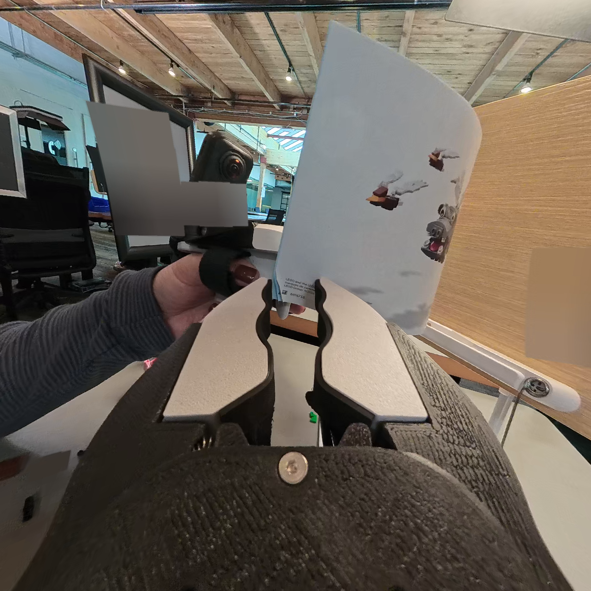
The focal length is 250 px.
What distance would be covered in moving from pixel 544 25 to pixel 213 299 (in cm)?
61.9

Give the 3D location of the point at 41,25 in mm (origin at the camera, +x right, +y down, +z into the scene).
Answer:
(-4404, -4692, 4302)

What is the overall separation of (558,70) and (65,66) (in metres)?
8.484

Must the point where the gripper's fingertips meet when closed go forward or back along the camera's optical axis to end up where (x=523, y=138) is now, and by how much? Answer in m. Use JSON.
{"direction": "forward", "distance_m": 0.066}

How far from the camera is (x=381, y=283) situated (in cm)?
13.2

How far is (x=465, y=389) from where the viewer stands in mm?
425

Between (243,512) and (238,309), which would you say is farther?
(238,309)

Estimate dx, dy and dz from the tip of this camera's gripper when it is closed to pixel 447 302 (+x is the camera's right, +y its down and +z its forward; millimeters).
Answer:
(134, 16, 76)

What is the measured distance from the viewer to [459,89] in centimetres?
430.0

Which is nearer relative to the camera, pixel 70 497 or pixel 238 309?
pixel 70 497

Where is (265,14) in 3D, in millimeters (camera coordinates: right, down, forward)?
(-413, -3822, 3377)

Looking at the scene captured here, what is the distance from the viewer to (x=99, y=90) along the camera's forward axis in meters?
0.393

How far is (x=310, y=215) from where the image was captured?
119mm

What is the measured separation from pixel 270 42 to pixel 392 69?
549.3cm

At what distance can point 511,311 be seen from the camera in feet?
0.592

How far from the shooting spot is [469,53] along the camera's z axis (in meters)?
3.465

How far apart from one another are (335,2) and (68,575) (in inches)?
156.35

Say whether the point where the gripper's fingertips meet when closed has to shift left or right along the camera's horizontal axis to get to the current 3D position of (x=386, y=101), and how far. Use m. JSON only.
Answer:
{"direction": "right", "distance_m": 0.041}

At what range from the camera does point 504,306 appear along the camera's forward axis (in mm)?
185

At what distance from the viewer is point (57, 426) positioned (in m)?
0.253

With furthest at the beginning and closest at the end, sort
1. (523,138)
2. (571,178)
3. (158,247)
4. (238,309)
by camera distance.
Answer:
(158,247), (523,138), (571,178), (238,309)

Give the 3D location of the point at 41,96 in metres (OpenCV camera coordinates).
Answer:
(-4.846, -3.800, 4.734)

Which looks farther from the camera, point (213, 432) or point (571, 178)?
point (571, 178)

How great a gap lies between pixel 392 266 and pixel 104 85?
55.1cm

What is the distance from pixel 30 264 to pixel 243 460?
82.77 inches

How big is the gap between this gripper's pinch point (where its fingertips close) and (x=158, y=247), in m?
0.487

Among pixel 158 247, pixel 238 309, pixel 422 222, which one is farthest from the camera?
pixel 158 247
